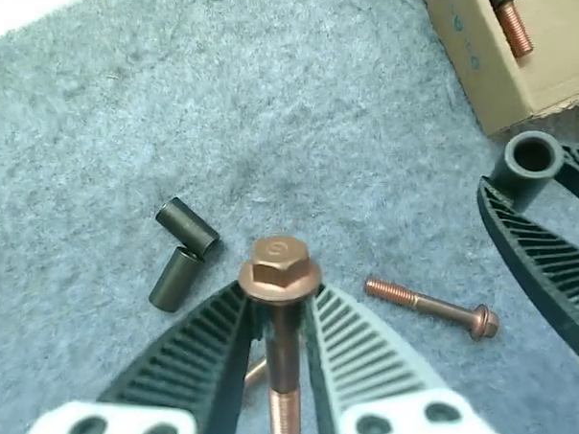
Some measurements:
Query: What is the true 3D distance from the surface at (91, 99) to the surface at (228, 384)?
Result: Somewhere around 22.8 cm.
Query: Checking: how far is the surface at (247, 35) from my camera right now?
Result: The camera is 25.9 cm from the surface at (247, 35).
Query: Depth to the surface at (228, 384), please.
Result: Its depth is about 9.2 cm.
